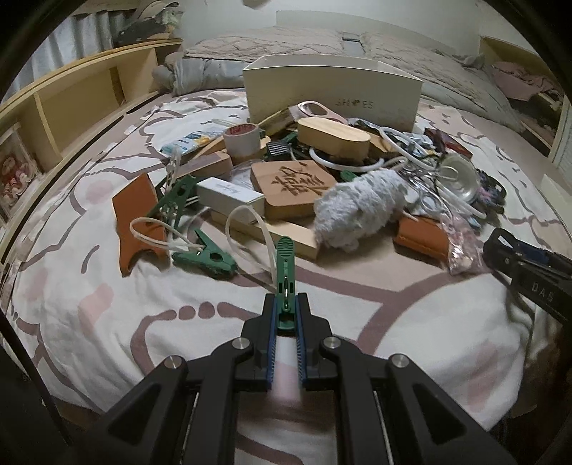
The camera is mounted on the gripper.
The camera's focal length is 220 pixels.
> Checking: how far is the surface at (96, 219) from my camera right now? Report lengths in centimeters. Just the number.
18.5
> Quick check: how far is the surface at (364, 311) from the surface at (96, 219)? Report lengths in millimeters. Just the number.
282
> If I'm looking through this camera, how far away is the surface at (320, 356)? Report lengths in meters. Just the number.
0.075
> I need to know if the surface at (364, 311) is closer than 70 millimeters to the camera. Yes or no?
No
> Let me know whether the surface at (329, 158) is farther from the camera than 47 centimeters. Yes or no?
No
